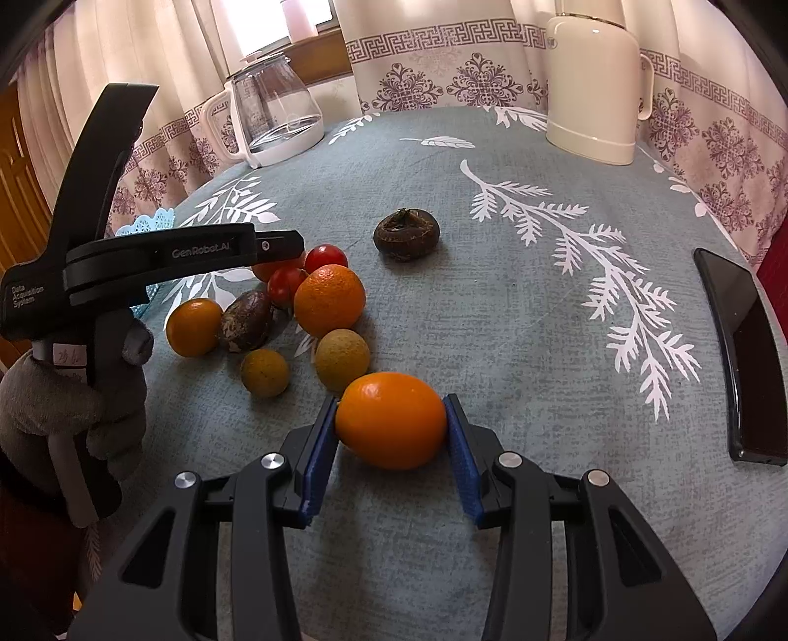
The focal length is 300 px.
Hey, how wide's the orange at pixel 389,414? 39 mm.
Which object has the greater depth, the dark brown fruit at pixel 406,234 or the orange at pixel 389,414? The dark brown fruit.
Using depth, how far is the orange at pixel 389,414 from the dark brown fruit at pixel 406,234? 119 mm.
